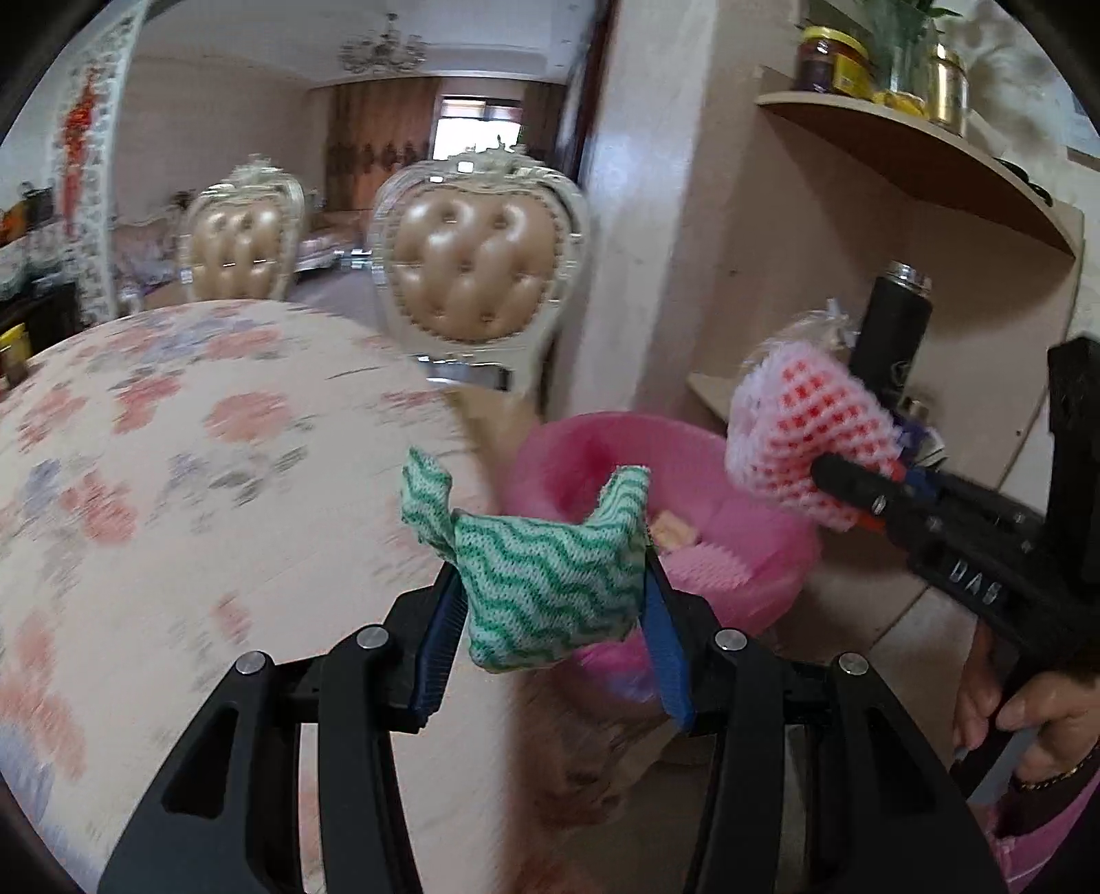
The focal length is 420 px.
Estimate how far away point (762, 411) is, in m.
0.168
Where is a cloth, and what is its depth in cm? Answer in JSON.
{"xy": [551, 585], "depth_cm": 9.0}
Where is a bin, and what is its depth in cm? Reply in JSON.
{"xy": [695, 448], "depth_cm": 41.5}
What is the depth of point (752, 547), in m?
0.363
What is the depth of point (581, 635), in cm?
9.3
